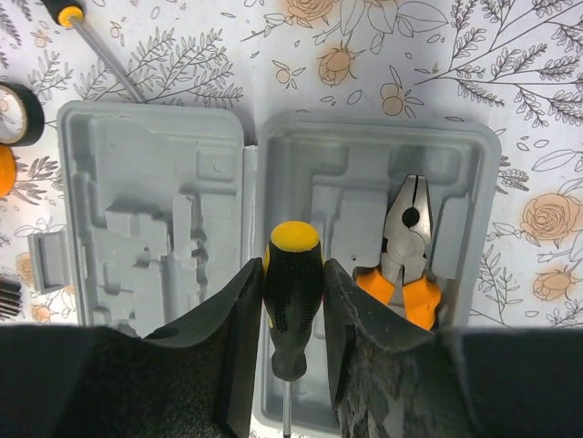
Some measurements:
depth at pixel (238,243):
223 millimeters
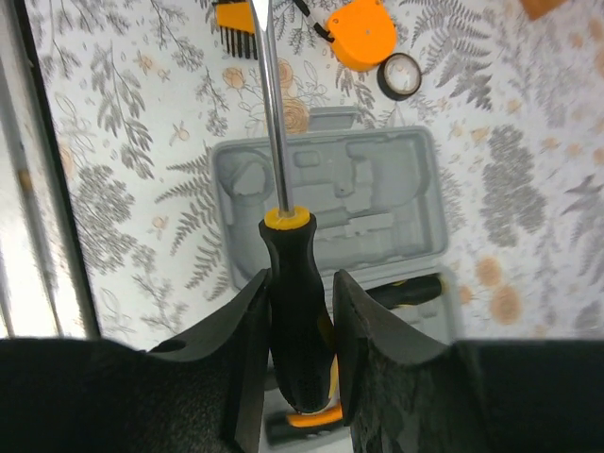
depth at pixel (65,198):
272 millimeters
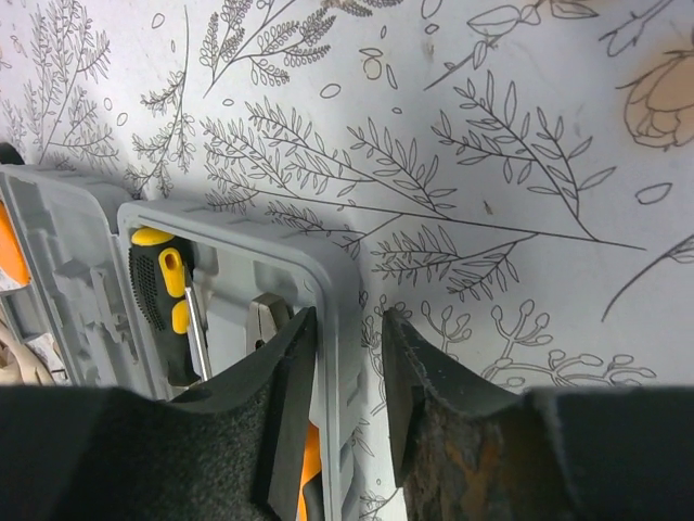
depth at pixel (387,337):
130 millimeters
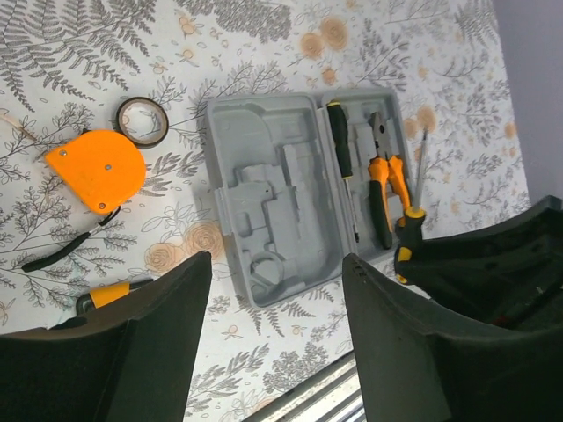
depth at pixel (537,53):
588 millimeters
